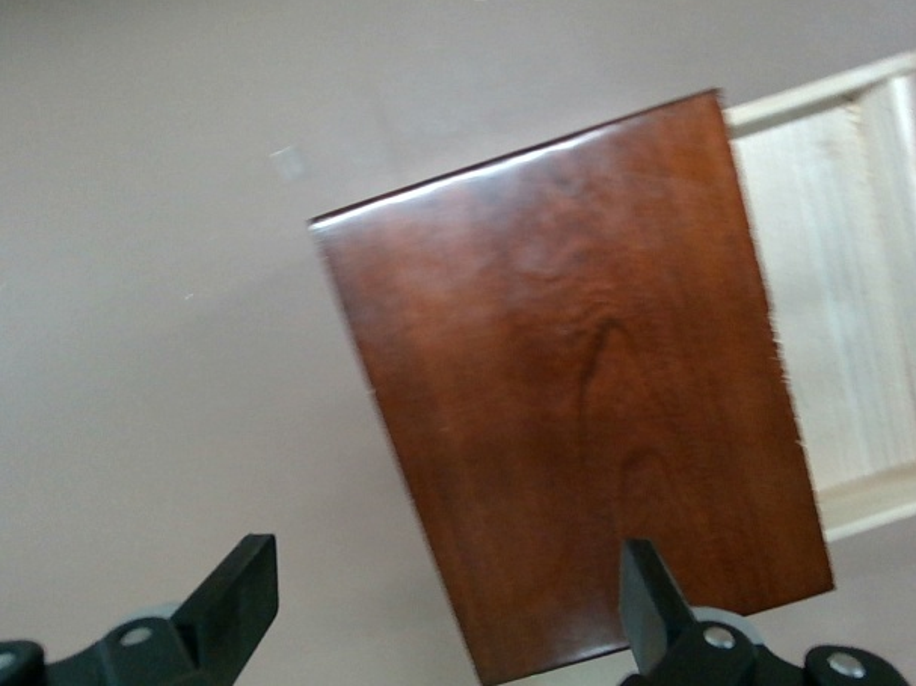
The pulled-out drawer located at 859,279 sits 42.8 centimetres from the gripper's fingertips.
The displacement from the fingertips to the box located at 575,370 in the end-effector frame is 6.5 centimetres right, 1.9 centimetres up and 20.7 centimetres forward.
